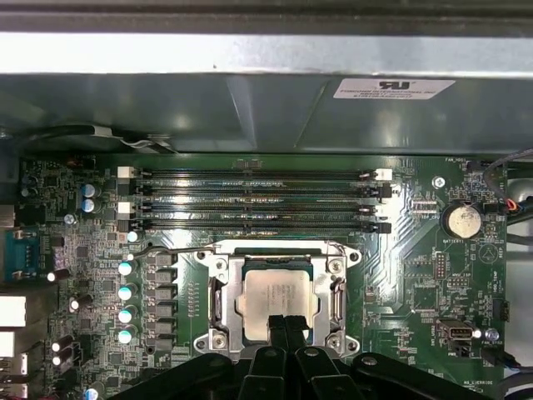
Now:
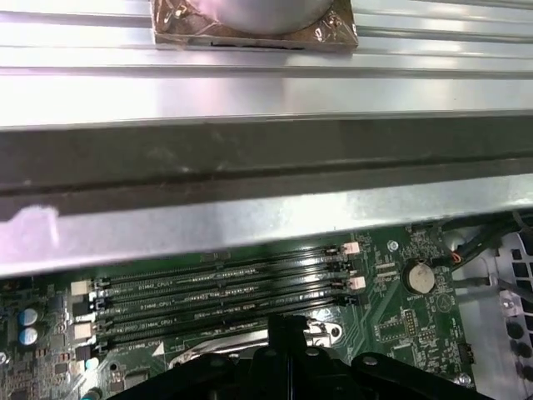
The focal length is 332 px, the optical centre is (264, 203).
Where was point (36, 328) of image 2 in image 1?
[93, 200]
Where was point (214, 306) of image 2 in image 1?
[239, 210]
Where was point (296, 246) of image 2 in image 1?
[327, 165]
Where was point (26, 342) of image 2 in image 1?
[86, 209]
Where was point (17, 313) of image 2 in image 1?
[82, 187]
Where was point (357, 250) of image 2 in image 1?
[390, 177]
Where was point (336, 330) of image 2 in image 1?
[356, 255]
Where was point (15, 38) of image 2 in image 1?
out of view
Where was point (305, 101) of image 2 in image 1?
hidden
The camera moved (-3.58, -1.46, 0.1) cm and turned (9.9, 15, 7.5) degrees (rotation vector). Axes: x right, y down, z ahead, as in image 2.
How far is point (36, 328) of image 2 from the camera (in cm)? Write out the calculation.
Same point in image 1: (93, 200)
Lens distortion: small
Corrected for the turn = (93, 200) rotated by (-9.9, -15, -7.5) degrees = (-38, 298)
Parallax in x = -38 − 36 = -74 px
Pixels from centre = -38 − 264 = -302 px
Depth = (focal length × move right − pixels from centre × move ahead) / parallax = (332 × (-3.58) − (-302) × 0.1) / (-74) = (-1188.56 − (-30.2)) / (-74) = -1158.36 / (-74) = 15.7 cm
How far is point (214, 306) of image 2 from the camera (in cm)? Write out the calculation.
Same point in image 1: (239, 210)
Lens distortion: small
Corrected for the turn = (239, 210) rotated by (-9.9, -15, -7.5) degrees = (151, 280)
Parallax in x = 151 − 214 = -63 px
Pixels from centre = 151 − 264 = -113 px
Depth = (focal length × move right − pixels from centre × move ahead) / parallax = (332 × (-3.58) − (-113) × 0.1) / (-63) = (-1188.56 − (-11.3)) / (-63) = -1177.26 / (-63) = 18.7 cm
